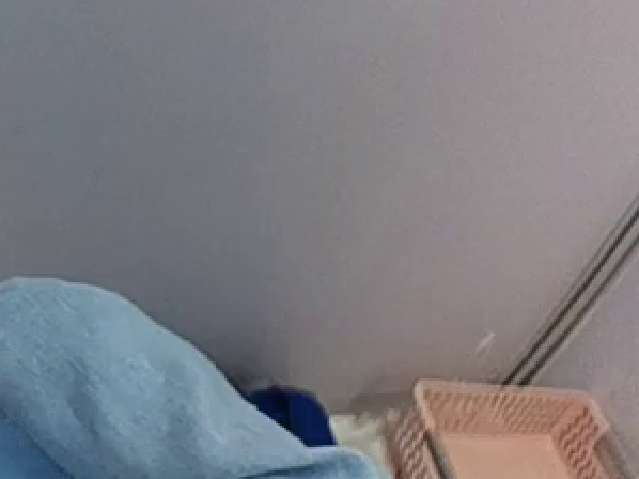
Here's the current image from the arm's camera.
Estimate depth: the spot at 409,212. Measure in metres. Approx. 0.662 m
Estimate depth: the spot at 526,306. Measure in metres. Approx. 0.875 m
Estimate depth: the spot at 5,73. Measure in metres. Approx. 0.419 m
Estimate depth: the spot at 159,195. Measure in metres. Approx. 0.533 m
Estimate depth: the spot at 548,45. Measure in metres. Approx. 0.600 m
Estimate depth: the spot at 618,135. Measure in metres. Approx. 0.731 m
